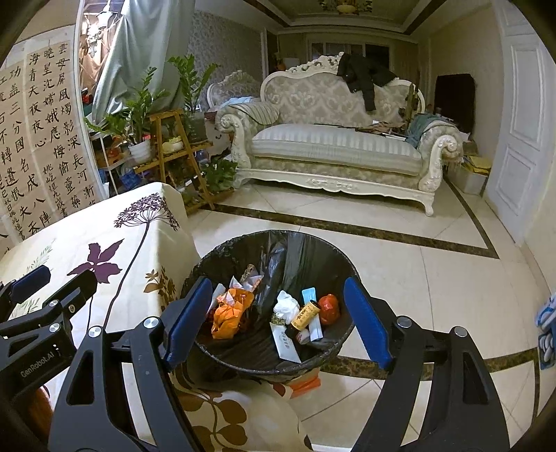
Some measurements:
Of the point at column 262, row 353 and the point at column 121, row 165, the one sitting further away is the point at column 121, row 165.
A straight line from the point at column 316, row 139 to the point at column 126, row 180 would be 139 cm long.
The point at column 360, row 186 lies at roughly 144 cm from the camera.
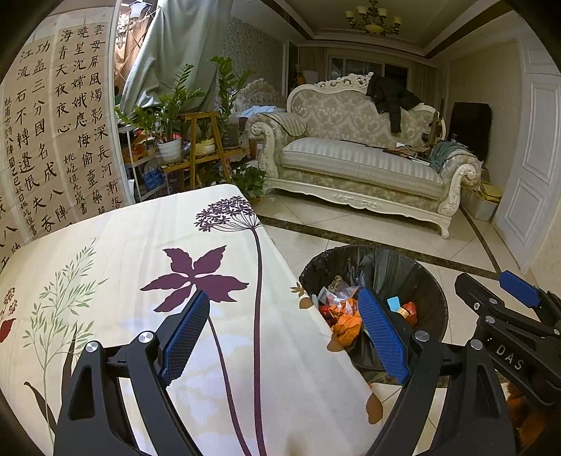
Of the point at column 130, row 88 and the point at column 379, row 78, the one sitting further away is the point at column 379, row 78.
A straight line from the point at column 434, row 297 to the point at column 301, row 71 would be 557 cm long.
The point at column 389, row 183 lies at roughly 134 cm from the camera.
